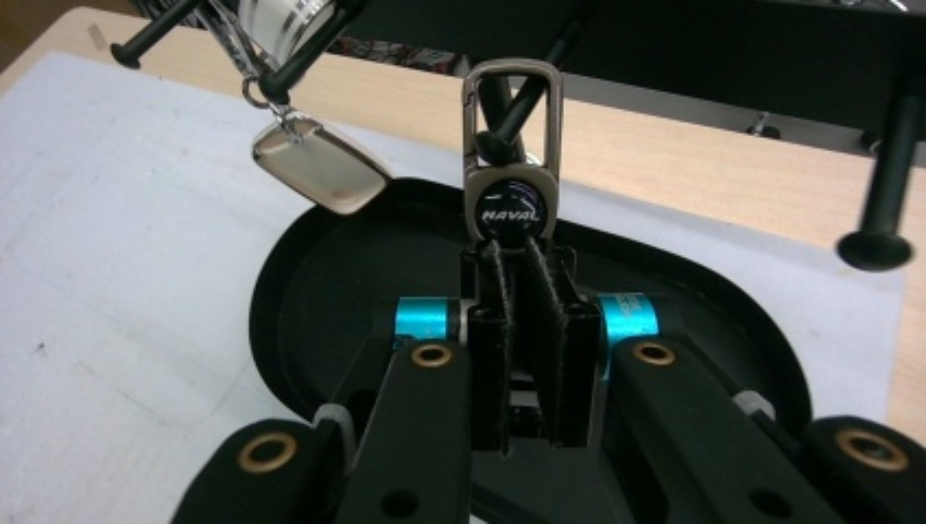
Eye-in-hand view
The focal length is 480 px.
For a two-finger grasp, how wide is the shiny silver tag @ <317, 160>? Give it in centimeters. The width across the shiny silver tag @ <317, 160> works out to 3.7 cm.
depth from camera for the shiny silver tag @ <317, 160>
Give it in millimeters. Looking through the camera, the shiny silver tag @ <317, 160> is about 235 mm away.
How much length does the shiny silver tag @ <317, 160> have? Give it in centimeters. The physical length of the shiny silver tag @ <317, 160> comes to roughly 6.4 cm.
